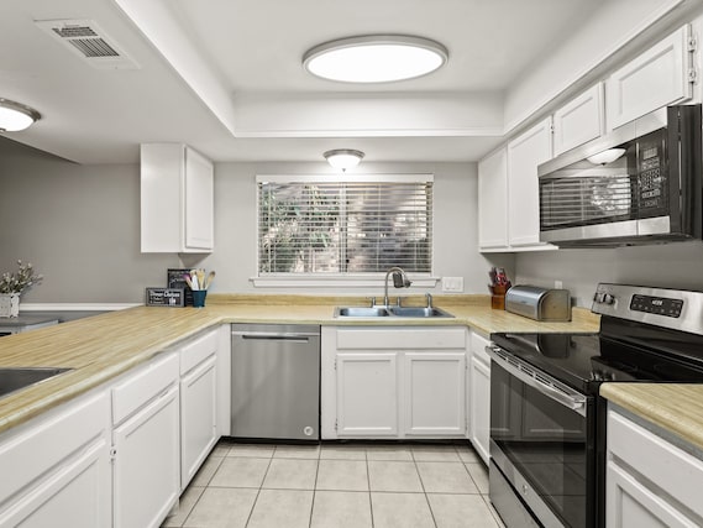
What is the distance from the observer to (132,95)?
2.06 metres

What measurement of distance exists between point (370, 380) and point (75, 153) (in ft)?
8.39

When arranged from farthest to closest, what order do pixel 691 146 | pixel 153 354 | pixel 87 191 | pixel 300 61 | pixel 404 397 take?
1. pixel 87 191
2. pixel 404 397
3. pixel 300 61
4. pixel 153 354
5. pixel 691 146

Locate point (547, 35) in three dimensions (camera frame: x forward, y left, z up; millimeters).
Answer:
(2141, -919, 1072)

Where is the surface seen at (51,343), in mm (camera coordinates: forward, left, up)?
(1869, 1279, -337)

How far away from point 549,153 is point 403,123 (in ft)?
2.92

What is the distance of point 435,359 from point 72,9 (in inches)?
96.5

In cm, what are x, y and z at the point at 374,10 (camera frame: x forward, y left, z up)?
(192, -10, 108)

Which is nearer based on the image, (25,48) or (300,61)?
(25,48)

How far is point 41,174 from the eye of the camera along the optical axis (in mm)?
3398

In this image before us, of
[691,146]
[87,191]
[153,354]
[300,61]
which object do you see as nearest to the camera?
[691,146]

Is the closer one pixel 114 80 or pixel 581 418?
pixel 581 418

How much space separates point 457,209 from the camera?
356 cm

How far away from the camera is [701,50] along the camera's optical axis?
4.54 feet

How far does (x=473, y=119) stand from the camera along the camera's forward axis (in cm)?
281

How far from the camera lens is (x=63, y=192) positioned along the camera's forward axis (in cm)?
342

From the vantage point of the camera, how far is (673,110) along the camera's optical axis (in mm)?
1405

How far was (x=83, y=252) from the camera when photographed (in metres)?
3.44

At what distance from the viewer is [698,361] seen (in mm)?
1512

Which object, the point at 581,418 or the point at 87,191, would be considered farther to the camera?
the point at 87,191

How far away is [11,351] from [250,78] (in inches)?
71.5

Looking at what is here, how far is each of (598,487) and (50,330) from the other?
239cm

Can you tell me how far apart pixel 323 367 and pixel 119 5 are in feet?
7.05
